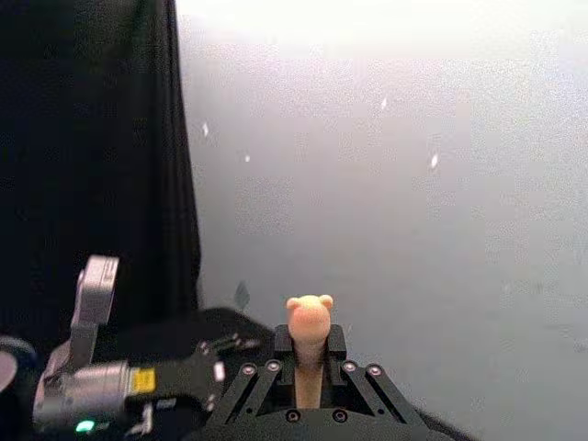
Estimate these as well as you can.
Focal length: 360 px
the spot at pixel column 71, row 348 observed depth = 12.1 in.
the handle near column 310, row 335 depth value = 5.5 in.
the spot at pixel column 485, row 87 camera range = 16.3 in.
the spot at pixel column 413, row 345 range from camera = 20.8 in.
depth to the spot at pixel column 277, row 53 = 26.9 in.
